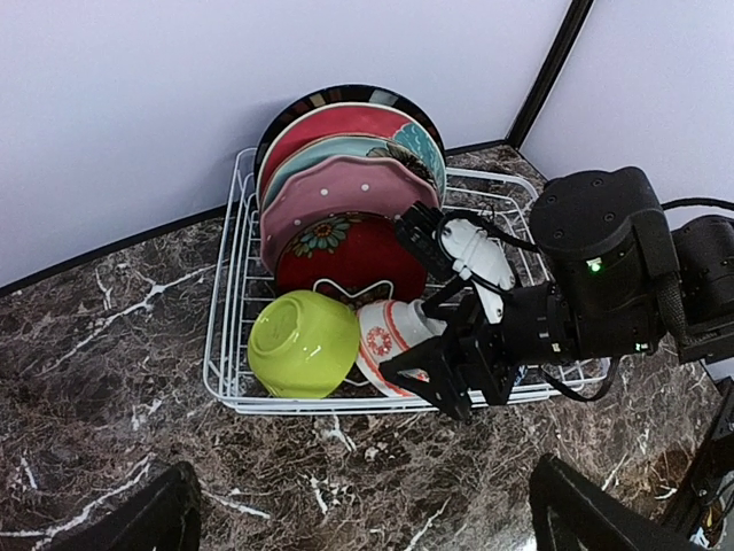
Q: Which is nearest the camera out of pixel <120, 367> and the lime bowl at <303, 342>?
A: lime bowl at <303, 342>
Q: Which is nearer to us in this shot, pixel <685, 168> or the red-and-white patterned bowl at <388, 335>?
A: red-and-white patterned bowl at <388, 335>
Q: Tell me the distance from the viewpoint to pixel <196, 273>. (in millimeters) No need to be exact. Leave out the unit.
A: 470
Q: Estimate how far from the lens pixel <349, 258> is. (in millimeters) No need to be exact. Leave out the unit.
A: 397
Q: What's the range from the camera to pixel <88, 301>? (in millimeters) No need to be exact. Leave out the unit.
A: 415
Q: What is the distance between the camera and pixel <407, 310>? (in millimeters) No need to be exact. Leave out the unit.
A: 358
